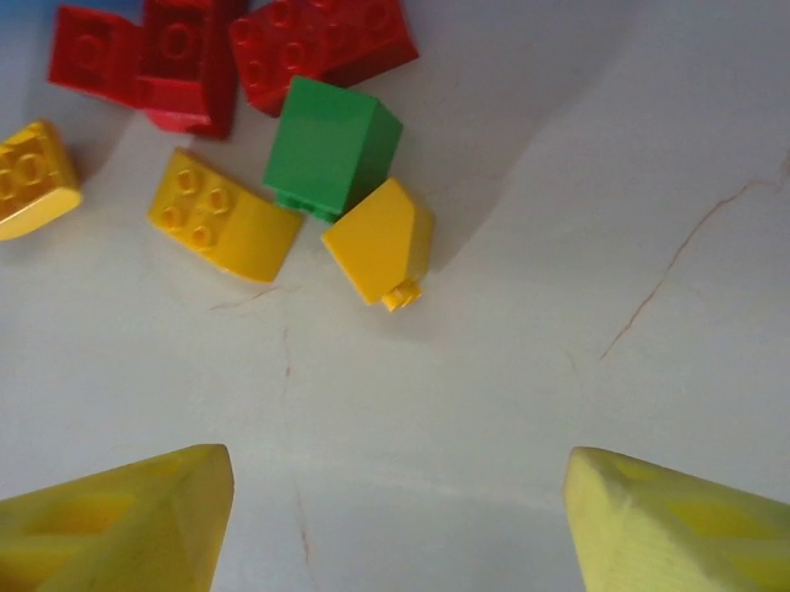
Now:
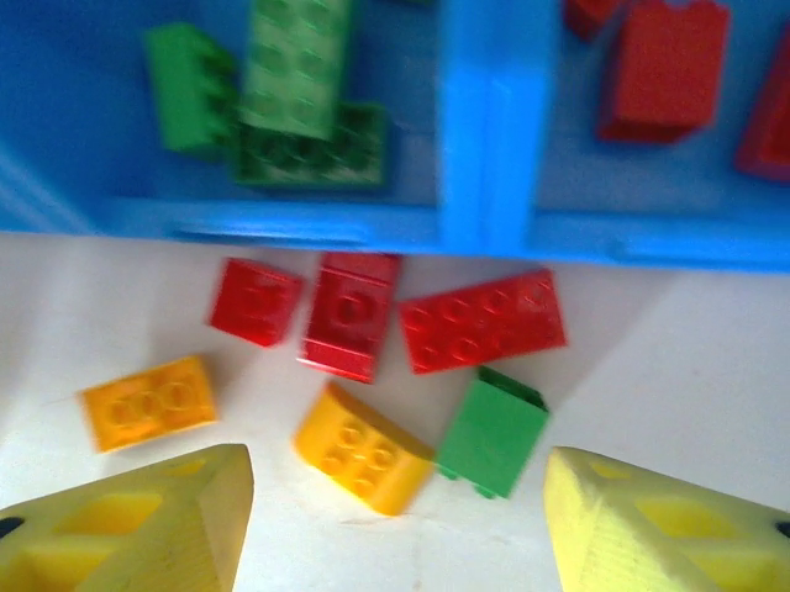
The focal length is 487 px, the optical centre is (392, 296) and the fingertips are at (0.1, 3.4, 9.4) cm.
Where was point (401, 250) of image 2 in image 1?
out of view
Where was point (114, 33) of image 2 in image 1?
out of view
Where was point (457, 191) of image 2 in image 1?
out of view
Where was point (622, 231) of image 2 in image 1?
out of view
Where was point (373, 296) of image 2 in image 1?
[201, 18]
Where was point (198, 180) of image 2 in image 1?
out of view
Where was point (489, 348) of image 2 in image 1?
[321, 51]
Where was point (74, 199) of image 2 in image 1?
out of view
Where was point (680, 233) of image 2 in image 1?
out of view
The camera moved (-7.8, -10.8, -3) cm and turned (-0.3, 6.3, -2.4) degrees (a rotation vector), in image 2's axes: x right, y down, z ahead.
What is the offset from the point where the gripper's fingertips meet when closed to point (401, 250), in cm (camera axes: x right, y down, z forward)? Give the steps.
Match in image 1: out of view, so can't triangulate
Estimated depth ≈ 16.2 cm
Right of the camera = (x − centre x) × depth ÷ focal length = (401 − 392) × 16.2 ÷ 487 = 0.3 cm
Down from the camera = (y − centre y) × depth ÷ focal length = (250 − 296) × 16.2 ÷ 487 = -1.5 cm
Offset = (right, down, depth) − fingertips = (0.3, -1.5, 16.2) − (0.1, 3.4, 9.4) = (0.2, -4.9, 6.8) cm
Is that point where the fingertips would close? no
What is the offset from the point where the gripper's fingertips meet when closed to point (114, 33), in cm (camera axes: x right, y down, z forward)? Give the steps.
Match in image 1: out of view, so can't triangulate
Estimated depth ≈ 17.8 cm
Right of the camera ≈ -10.3 cm
Down from the camera ≈ -9.7 cm
Offset = (right, down, depth) − fingertips = (-10.3, -9.7, 17.8) − (0.1, 3.4, 9.4) = (-10.4, -13.1, 8.4) cm
Is that point where the fingertips would close? no
